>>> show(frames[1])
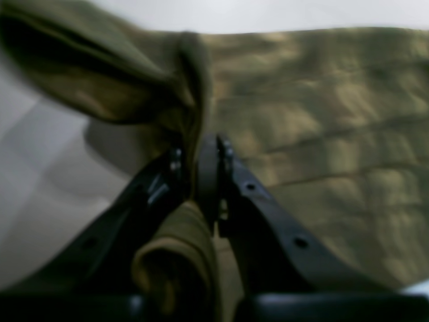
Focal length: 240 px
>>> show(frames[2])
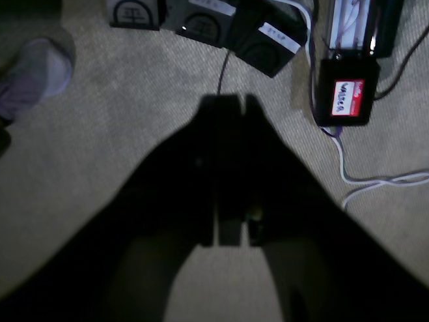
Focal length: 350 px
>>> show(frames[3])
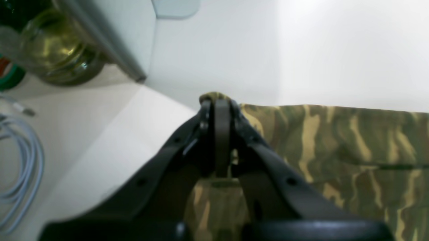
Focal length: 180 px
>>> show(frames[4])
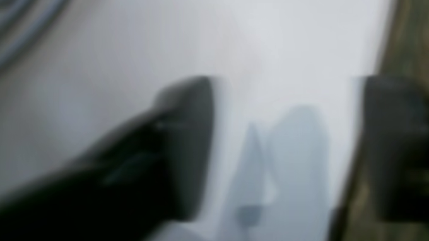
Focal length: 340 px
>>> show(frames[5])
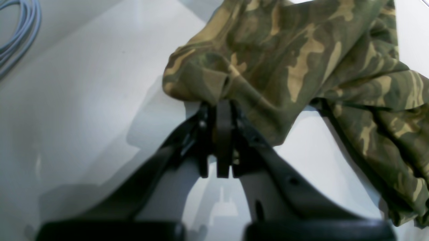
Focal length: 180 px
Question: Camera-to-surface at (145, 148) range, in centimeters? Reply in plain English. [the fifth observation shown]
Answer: By my estimate, the surface at (145, 148) is 19.8 centimetres from the camera.

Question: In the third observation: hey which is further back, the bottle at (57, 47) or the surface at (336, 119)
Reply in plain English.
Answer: Ranking the bottle at (57, 47) and the surface at (336, 119) by depth, the farther comes out as the bottle at (57, 47).

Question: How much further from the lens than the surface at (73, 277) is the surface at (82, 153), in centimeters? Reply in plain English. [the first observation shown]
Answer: The range offset of the surface at (82, 153) beyond the surface at (73, 277) is 11.6 centimetres.

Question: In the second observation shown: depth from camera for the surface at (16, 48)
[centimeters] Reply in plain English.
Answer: The camera's distance to the surface at (16, 48) comes out to 72.0 centimetres.

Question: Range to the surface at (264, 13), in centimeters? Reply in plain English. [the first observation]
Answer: The depth of the surface at (264, 13) is 23.9 centimetres.

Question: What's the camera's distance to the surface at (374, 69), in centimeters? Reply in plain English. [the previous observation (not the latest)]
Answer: The camera's distance to the surface at (374, 69) comes out to 14.3 centimetres.

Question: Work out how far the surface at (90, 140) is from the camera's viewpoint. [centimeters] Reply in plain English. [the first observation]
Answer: In camera coordinates, the surface at (90, 140) has a depth of 16.6 centimetres.

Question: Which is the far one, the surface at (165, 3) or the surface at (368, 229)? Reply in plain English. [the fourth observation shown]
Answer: Of the surface at (165, 3) and the surface at (368, 229), the one sitting further away is the surface at (165, 3).

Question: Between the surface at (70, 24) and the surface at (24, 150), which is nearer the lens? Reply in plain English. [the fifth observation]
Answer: Of the surface at (24, 150) and the surface at (70, 24), the shallower in depth is the surface at (24, 150).

